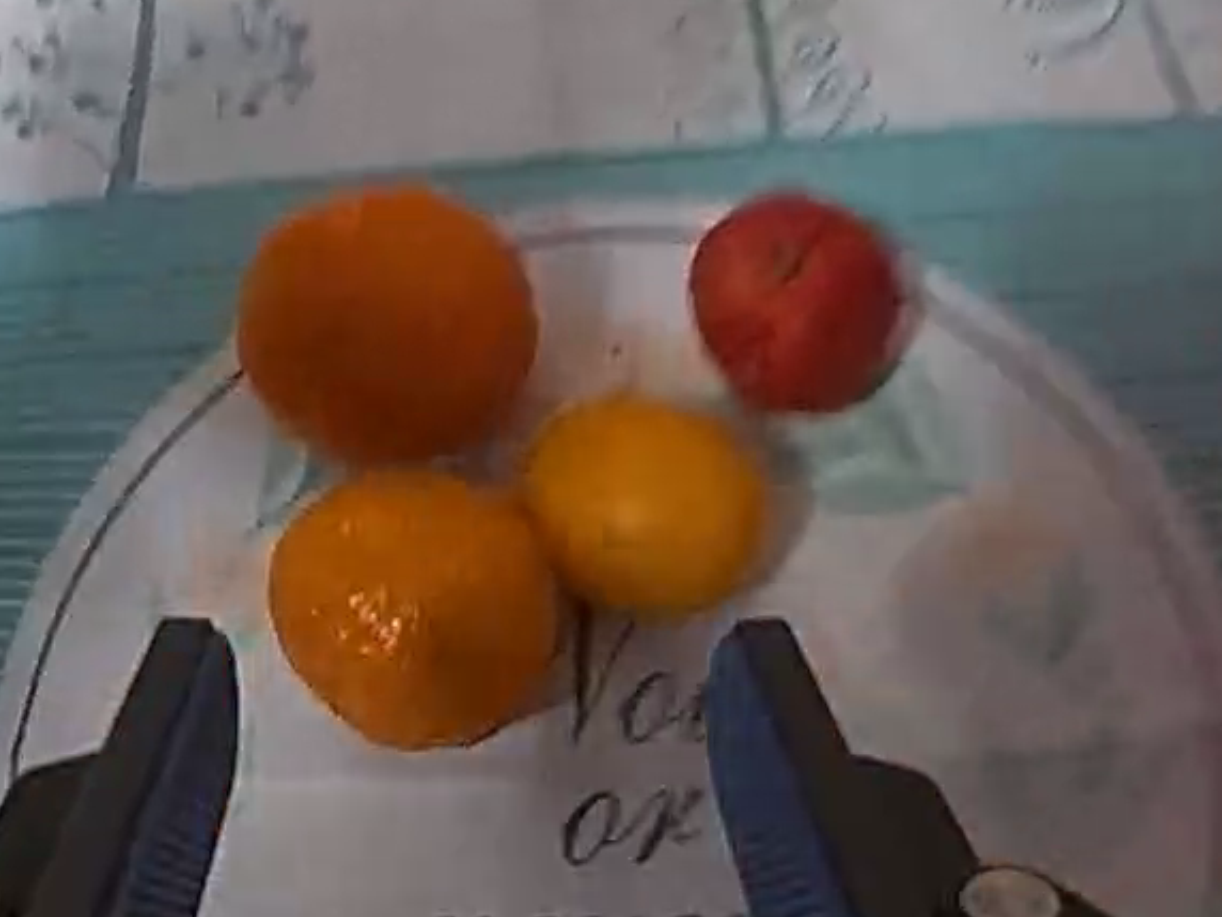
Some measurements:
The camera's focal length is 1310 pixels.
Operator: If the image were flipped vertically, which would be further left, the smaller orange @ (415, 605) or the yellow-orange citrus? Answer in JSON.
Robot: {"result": "the smaller orange"}
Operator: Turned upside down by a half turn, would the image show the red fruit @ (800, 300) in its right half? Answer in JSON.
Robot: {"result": "no"}
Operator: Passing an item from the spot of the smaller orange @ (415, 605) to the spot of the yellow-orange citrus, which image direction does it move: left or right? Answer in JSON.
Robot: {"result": "right"}
